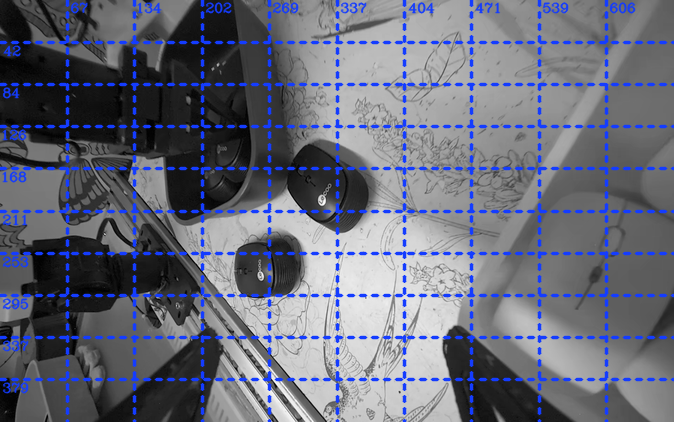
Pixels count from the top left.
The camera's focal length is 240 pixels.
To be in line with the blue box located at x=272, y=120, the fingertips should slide 0.064 meters to the left.
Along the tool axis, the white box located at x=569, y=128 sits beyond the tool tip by 0.046 meters.
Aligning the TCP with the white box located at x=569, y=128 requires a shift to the right.
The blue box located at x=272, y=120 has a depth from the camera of 0.248 meters.
